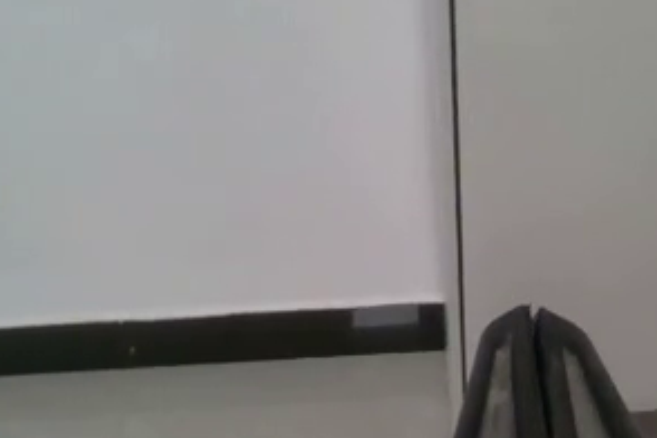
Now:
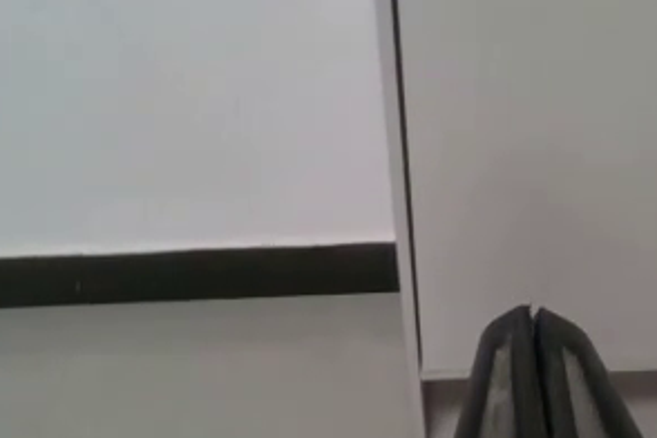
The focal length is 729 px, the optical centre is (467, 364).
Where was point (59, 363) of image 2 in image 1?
[115, 420]
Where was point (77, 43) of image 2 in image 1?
[151, 127]
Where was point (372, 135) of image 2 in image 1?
[411, 203]
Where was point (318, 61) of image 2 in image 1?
[365, 138]
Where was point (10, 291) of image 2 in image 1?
[69, 355]
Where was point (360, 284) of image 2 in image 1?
[398, 344]
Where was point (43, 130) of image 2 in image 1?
[114, 205]
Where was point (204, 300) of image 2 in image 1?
[250, 361]
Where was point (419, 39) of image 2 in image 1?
[476, 107]
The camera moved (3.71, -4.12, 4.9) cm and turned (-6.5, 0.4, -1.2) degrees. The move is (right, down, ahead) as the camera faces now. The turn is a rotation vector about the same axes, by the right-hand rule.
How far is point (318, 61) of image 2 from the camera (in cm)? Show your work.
In image 1: (365, 138)
Lens distortion: small
Without the rotation = (365, 138) rotated by (6.5, -0.4, 1.2) degrees = (361, 41)
Shift in x = 361 - 318 = 43 px
Pixels from centre = 361 - 467 = -106 px
Depth = (focal length * move right - pixels from centre * move ahead) / shift = (729 * 3.71 - (-106) * 4.9) / 43 = (2704.59 - (-519.4)) / 43 = 3223.99 / 43 = 75.0 cm
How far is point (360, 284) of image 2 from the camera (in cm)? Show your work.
In image 1: (398, 344)
Lens distortion: small
Without the rotation = (398, 344) rotated by (6.5, -0.4, 1.2) degrees = (393, 259)
Shift in x = 393 - 360 = 33 px
Pixels from centre = 393 - 467 = -74 px
Depth = (focal length * move right - pixels from centre * move ahead) / shift = (729 * 3.71 - (-74) * 4.9) / 33 = (2704.59 - (-362.6)) / 33 = 3067.19 / 33 = 92.9 cm
